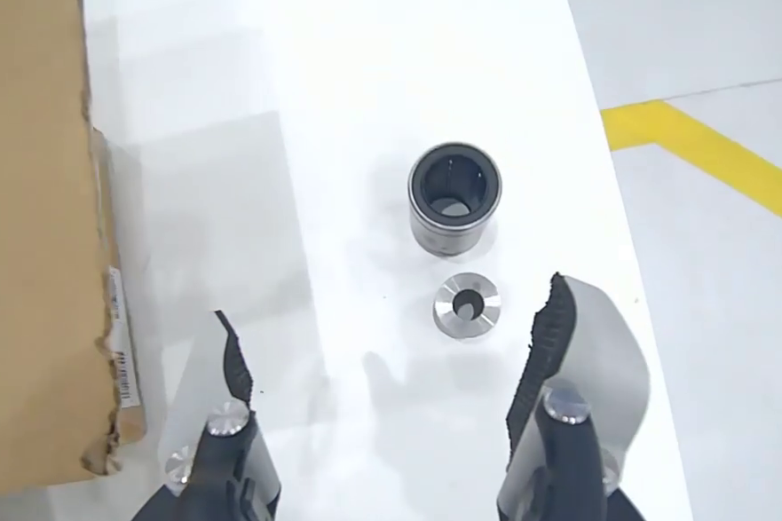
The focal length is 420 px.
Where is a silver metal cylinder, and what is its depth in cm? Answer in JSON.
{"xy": [453, 184], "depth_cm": 27.8}
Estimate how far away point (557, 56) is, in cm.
30.7
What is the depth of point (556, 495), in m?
0.07
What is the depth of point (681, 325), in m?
0.85
